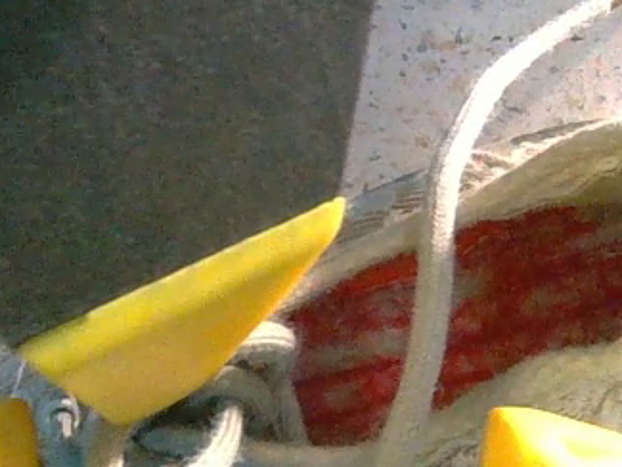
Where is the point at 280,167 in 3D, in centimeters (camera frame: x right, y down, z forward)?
(-0.3, -0.6, 7.1)

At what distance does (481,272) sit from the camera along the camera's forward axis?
144 millimetres

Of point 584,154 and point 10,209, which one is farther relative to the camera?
point 584,154

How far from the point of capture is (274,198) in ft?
0.237

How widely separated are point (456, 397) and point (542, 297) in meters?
0.025

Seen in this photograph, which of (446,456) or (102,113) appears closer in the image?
(102,113)

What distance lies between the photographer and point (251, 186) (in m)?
0.070

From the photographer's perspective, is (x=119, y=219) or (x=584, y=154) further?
(x=584, y=154)

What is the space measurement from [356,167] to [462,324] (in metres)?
0.067

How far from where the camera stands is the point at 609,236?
0.140m

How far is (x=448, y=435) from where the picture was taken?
0.401ft

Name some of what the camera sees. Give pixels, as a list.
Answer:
- lace [429, 270]

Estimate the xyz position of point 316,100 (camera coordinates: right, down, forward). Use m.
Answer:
(0.000, -0.013, 0.070)

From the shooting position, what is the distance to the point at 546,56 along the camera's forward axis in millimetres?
187

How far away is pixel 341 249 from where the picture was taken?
124 mm

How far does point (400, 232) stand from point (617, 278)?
45 mm

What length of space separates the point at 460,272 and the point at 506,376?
0.099ft

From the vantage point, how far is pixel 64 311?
0.063 meters
